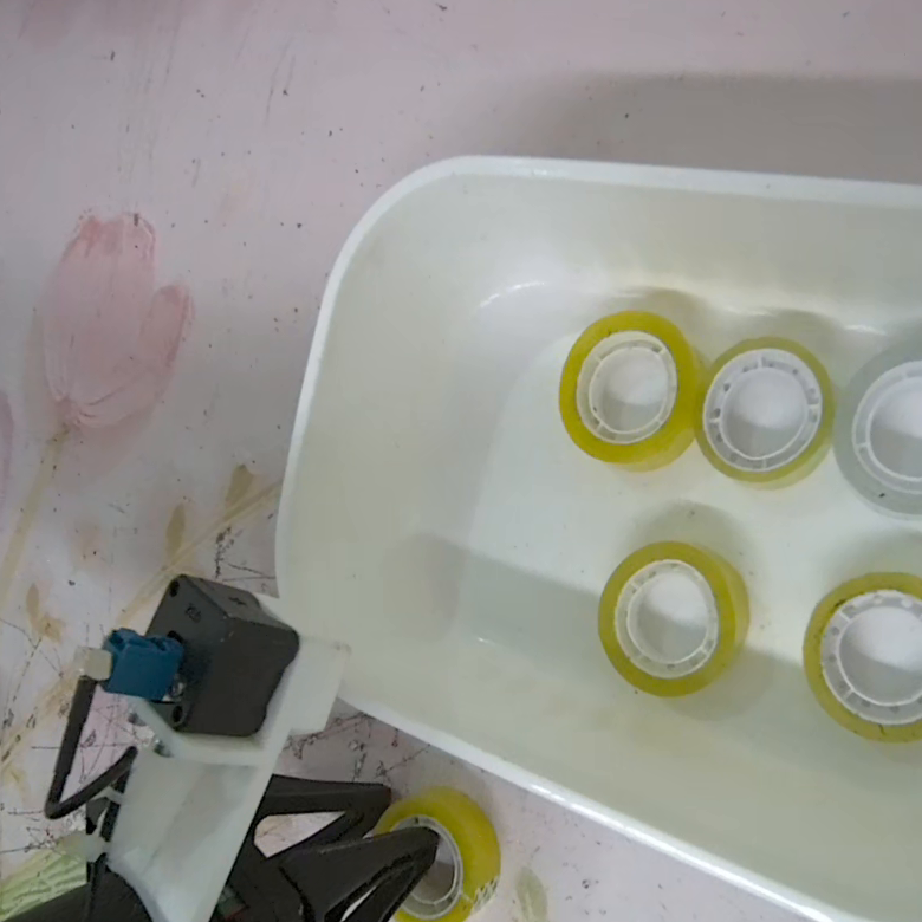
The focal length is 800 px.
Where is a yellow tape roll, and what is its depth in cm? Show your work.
Pixel: (671, 608)
Edges: (637, 688), (706, 549)
Apparent span = √((706 - 637)² + (688 - 549)²) = 155 px
Physical span ≈ 4.8 cm
Distance from the camera = focal length · physical span / apparent span = 800 · 4.8 / 155 = 24.8 cm
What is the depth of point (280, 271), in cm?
36.0
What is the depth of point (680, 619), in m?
0.274
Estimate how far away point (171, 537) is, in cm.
38.7
